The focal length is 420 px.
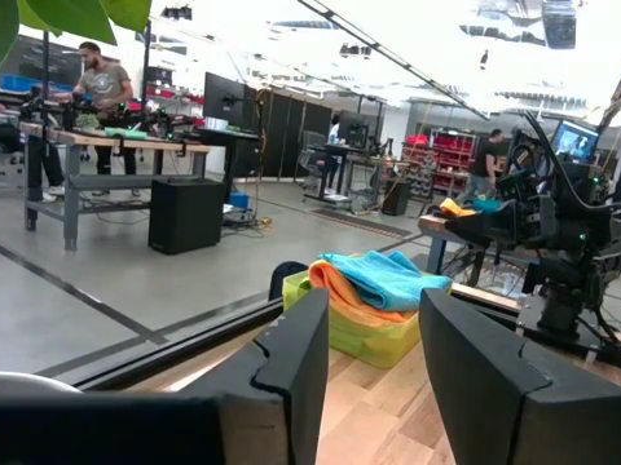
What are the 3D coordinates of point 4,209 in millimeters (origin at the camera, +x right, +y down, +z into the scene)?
(-2705, -200, 3912)

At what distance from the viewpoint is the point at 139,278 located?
2.883m

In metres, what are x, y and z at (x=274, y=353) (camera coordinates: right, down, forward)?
(-0.006, 0.020, 0.070)

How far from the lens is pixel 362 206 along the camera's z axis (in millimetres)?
5685

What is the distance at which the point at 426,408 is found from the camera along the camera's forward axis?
45.2 centimetres

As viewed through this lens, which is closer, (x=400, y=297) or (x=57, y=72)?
(x=400, y=297)

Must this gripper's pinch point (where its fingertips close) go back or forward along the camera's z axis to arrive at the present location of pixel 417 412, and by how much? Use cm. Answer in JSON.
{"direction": "forward", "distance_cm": 33.7}

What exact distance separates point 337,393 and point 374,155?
5278mm

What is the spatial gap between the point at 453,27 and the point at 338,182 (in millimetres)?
2383

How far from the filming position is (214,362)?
497 millimetres

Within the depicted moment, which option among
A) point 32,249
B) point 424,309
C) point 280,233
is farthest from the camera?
point 280,233

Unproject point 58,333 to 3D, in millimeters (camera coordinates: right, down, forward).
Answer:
(-1211, 492, 2107)

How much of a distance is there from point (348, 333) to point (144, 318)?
2.098m

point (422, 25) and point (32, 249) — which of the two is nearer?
point (32, 249)

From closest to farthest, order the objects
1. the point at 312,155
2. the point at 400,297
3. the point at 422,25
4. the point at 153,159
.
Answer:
the point at 400,297
the point at 153,159
the point at 422,25
the point at 312,155

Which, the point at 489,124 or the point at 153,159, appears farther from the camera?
the point at 489,124

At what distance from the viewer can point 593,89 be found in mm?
4577

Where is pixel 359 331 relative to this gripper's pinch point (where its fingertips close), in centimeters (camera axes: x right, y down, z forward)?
(4.4, 10.7, 42.6)

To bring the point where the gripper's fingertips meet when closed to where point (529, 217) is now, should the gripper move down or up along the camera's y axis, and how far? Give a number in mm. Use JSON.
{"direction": "up", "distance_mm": 42}

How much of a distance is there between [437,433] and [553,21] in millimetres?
5277

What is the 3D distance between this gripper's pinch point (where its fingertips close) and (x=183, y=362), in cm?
43.6

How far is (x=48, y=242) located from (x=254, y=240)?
5.355ft

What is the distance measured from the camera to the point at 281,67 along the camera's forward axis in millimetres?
5549

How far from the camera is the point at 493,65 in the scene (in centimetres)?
488.7

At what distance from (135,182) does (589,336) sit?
3.514 m

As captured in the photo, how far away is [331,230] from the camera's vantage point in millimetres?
4821

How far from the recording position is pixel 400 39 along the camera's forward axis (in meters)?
5.132
